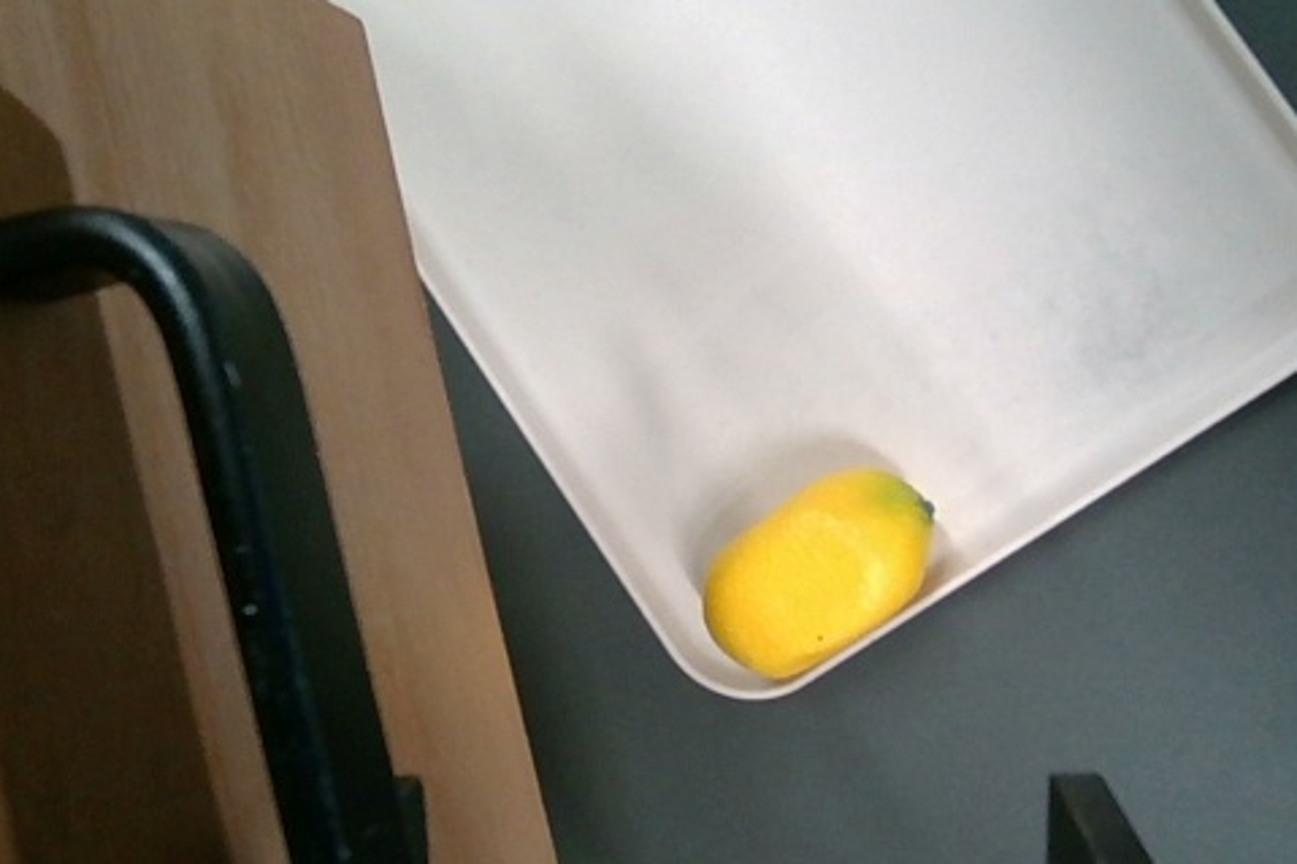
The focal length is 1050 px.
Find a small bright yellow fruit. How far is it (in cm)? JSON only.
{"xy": [827, 567], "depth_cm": 32.2}
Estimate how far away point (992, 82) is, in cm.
34.2
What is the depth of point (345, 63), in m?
0.219
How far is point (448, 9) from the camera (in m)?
0.378
